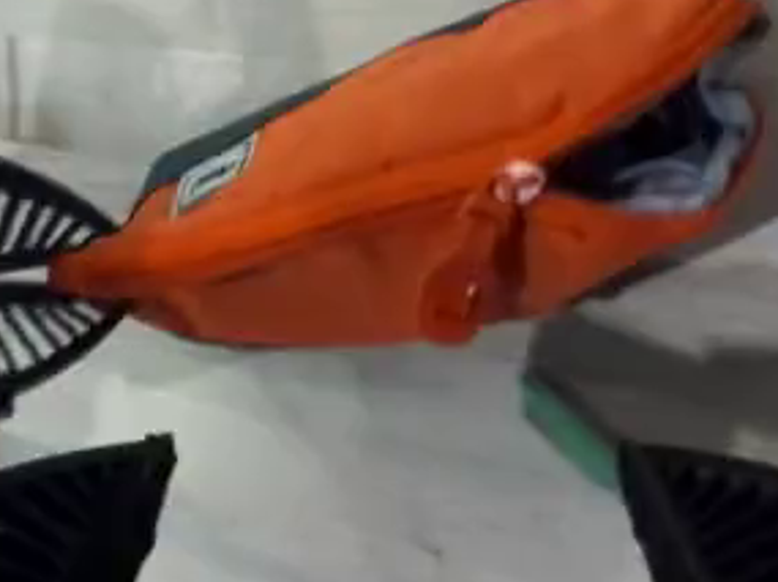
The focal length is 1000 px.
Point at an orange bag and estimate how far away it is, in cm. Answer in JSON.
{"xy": [408, 209], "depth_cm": 25.2}
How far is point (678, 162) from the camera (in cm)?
25.0
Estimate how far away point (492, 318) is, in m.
0.281
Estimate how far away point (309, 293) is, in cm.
29.7
